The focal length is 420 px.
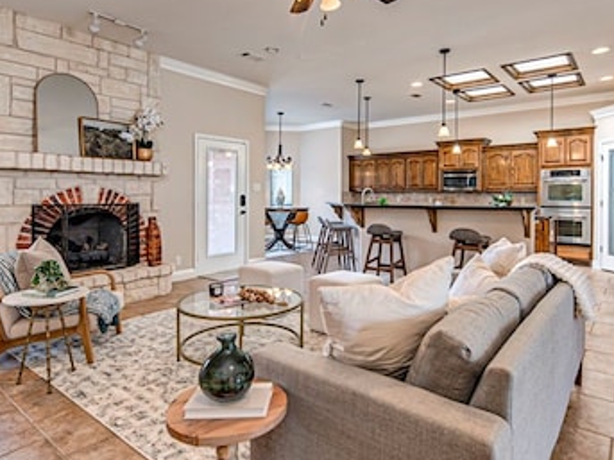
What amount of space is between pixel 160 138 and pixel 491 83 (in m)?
4.93

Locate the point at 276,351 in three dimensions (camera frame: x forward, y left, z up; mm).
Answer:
(1587, 110, -446)

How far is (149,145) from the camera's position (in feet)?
16.8

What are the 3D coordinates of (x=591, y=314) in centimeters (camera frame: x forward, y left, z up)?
(221, -151, -44)

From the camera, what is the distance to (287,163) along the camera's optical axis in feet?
31.6

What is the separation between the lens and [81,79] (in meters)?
4.61

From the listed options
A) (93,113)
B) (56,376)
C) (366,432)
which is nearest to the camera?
(366,432)

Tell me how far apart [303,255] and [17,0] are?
5.85 m

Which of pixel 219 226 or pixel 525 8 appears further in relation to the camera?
pixel 219 226

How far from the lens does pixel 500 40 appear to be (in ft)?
14.9

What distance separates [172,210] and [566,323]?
4.80m

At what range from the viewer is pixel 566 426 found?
2.25 meters

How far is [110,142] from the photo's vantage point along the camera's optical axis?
4.84 meters

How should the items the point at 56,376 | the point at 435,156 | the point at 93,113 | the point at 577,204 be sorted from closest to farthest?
1. the point at 56,376
2. the point at 93,113
3. the point at 577,204
4. the point at 435,156

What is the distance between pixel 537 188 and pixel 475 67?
3.08m

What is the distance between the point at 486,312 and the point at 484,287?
2.49 feet

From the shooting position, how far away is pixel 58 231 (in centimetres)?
448

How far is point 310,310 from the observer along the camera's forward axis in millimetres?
3792

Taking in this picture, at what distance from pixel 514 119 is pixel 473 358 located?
25.5 ft

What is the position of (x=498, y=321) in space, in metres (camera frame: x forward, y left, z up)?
(1.50, -0.68, -0.32)

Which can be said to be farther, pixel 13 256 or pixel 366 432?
pixel 13 256

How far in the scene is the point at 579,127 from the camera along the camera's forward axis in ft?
22.8
